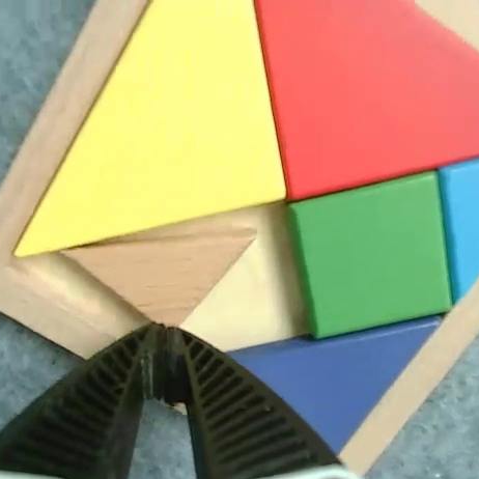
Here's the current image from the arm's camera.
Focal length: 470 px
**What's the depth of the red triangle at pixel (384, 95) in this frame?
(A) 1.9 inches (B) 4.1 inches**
(B)

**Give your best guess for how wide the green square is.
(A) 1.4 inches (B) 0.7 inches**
(A)

